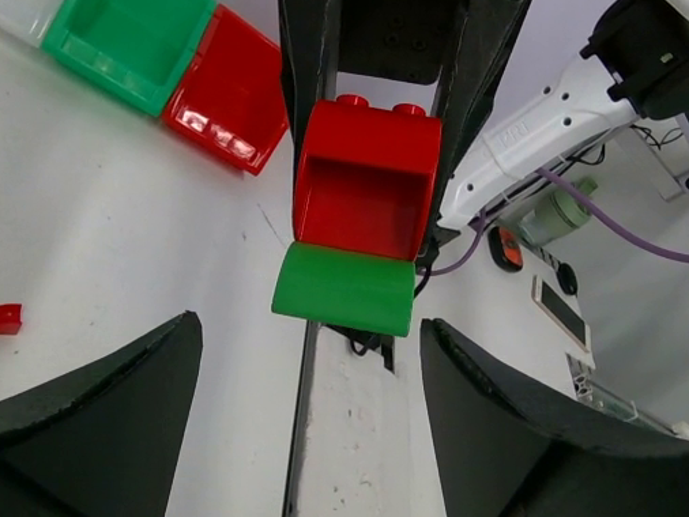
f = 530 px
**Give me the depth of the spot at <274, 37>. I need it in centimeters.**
73.4 centimeters

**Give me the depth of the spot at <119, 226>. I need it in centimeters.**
47.5 centimeters

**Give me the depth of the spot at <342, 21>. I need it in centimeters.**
18.8 centimeters

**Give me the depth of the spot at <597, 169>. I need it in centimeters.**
100.4 centimeters

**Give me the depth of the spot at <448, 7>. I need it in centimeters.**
17.9 centimeters

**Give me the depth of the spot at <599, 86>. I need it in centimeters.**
44.2 centimeters

